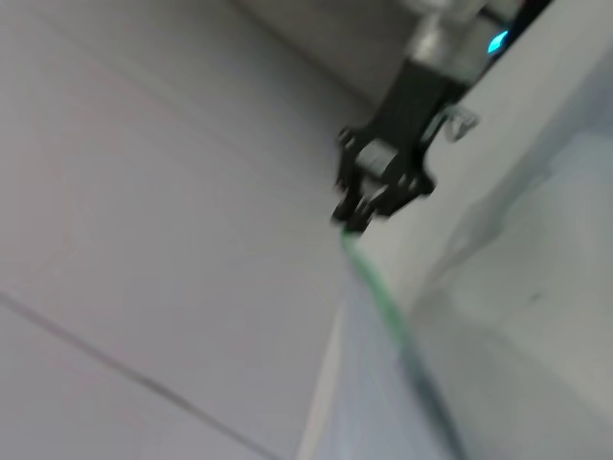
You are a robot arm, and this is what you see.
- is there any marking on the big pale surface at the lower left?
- yeah, a thin dark line runs diagonally across it.
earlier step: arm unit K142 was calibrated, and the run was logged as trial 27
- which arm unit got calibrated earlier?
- it was arm unit K142.
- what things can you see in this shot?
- a black and silver robot gripper, a green strip, whitish see-through-looking material, a pale surface
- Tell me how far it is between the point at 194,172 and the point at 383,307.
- ~30.0 cm
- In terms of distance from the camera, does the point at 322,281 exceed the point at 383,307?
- yes
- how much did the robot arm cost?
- can't tell from the photo
